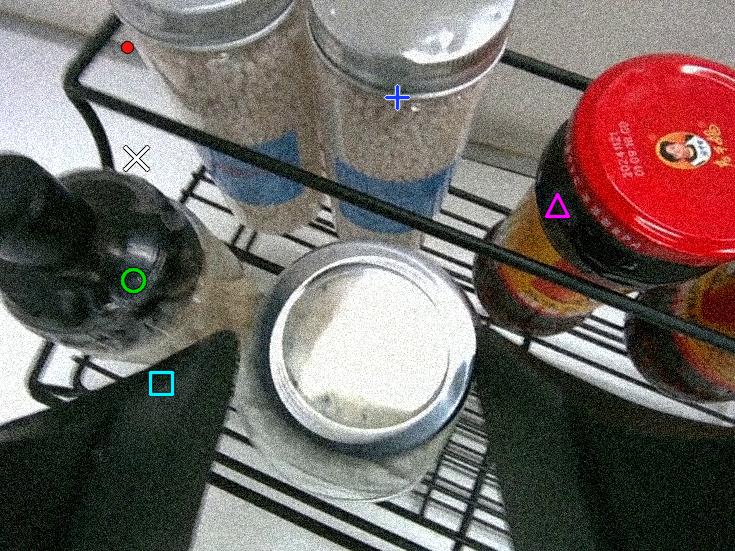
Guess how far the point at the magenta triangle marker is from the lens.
5.6 inches
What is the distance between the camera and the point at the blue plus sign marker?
5.0 inches
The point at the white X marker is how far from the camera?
16.8 inches
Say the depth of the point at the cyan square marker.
3.9 inches
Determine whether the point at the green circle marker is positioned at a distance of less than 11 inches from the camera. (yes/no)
yes
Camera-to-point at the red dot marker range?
18.5 inches
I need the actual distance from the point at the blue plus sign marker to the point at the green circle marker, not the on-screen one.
3.7 inches
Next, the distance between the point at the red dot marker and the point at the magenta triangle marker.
19.8 inches
